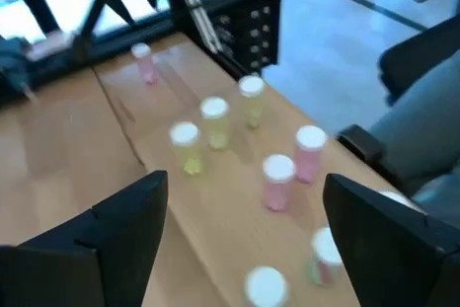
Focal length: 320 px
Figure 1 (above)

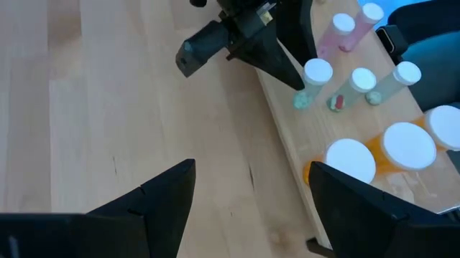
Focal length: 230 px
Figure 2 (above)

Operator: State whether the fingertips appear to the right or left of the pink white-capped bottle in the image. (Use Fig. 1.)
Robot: right
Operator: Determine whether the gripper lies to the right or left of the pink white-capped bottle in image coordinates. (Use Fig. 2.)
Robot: left
